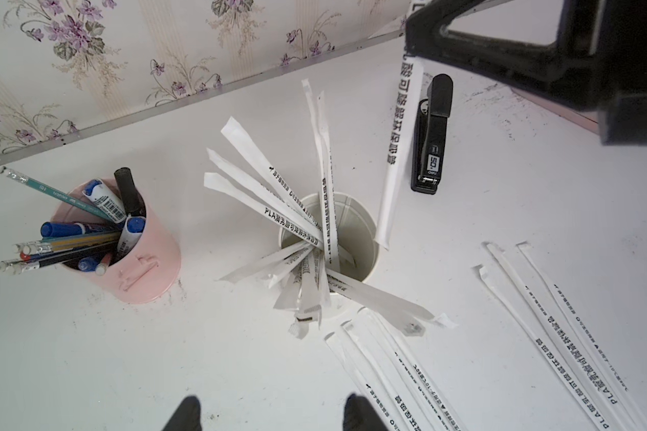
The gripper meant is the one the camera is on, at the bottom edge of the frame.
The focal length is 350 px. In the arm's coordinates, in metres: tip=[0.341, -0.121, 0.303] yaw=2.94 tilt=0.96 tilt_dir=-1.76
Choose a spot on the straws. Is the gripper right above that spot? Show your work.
Straws: pixel (289, 224)
Going straight down, the gripper lands at: (283, 413)
Gap right in the picture ≈ 0.007 m
Gap up in the picture ≈ 0.142 m
Picture right, in the arm's axes = (cos(yaw), sin(yaw)) = (cos(2.94), sin(2.94)) = (-0.980, 0.200)
Picture up, in the arm's axes = (-sin(yaw), cos(yaw)) = (-0.200, -0.980)
Move = gap right × picture right + gap up × picture up = 0.007 × (-0.980, 0.200) + 0.142 × (-0.200, -0.980) = (-0.035, -0.138) m
Target = tip + move = (0.341, -0.121) + (-0.035, -0.138) = (0.306, -0.259) m
Length of the move = √((-0.035)² + (-0.138)²) = 0.142 m
Lined up (within 0.02 m)? 0.142 ≥ 0.02, so no
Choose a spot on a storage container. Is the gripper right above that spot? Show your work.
Storage container: pixel (361, 229)
Going straight down, the gripper lands at: (283, 413)
Gap right in the picture ≈ 0.079 m
Gap up in the picture ≈ 0.153 m
Picture right, in the arm's axes = (cos(yaw), sin(yaw)) = (cos(2.94), sin(2.94)) = (-0.980, 0.200)
Picture up, in the arm's axes = (-sin(yaw), cos(yaw)) = (-0.200, -0.980)
Move = gap right × picture right + gap up × picture up = 0.079 × (-0.980, 0.200) + 0.153 × (-0.200, -0.980) = (-0.108, -0.134) m
Target = tip + move = (0.341, -0.121) + (-0.108, -0.134) = (0.233, -0.255) m
Length of the move = √((-0.108)² + (-0.134)²) = 0.172 m
Lined up (within 0.02 m)? 0.172 ≥ 0.02, so no
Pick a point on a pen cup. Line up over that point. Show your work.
Pen cup: pixel (151, 262)
Going straight down, the gripper lands at: (283, 413)
Gap right in the picture ≈ -0.130 m
Gap up in the picture ≈ 0.125 m
Picture right, in the arm's axes = (cos(yaw), sin(yaw)) = (cos(2.94), sin(2.94)) = (-0.980, 0.200)
Picture up, in the arm's axes = (-sin(yaw), cos(yaw)) = (-0.200, -0.980)
Move = gap right × picture right + gap up × picture up = -0.130 × (-0.980, 0.200) + 0.125 × (-0.200, -0.980) = (0.102, -0.148) m
Target = tip + move = (0.341, -0.121) + (0.102, -0.148) = (0.443, -0.269) m
Length of the move = √(0.102² + (-0.148)²) = 0.180 m
Lined up before the move (within 0.02 m)? 0.180 ≥ 0.02, so no
